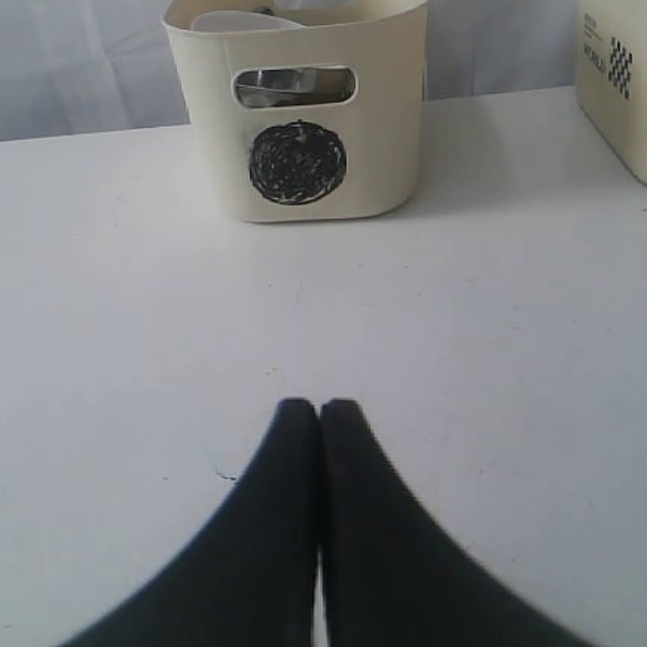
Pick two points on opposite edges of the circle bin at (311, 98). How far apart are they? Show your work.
Physical size ≈ 15.7 cm
Edge pixels: (184, 90), (423, 77)
Size in pixels = √((423 - 184)² + (90 - 77)²) = 239 px
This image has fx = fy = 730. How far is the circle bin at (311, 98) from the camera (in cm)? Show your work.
Distance = focal length × physical size / size in pixels = 730 × 15.7 / 239 = 48.0 cm
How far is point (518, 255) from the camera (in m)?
0.470
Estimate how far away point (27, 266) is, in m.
0.518
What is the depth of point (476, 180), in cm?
56.4
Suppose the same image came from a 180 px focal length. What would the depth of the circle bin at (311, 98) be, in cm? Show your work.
Distance = focal length × physical size / size in pixels = 180 × 15.7 / 239 = 11.8 cm
